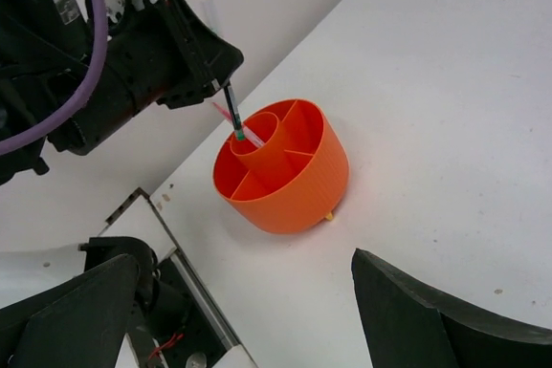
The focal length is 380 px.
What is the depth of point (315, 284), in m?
0.408
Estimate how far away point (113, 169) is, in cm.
68.7
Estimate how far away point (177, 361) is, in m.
0.452
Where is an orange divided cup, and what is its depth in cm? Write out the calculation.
Pixel: (295, 192)
Opposite edges: (241, 212), (329, 125)
Span in pixels = √((329 - 241)² + (212 - 125)²) = 124 px
Real span ≈ 13.1 cm
Depth = focal length × real span / span in pixels = 380 × 13.1 / 124 = 40.1 cm
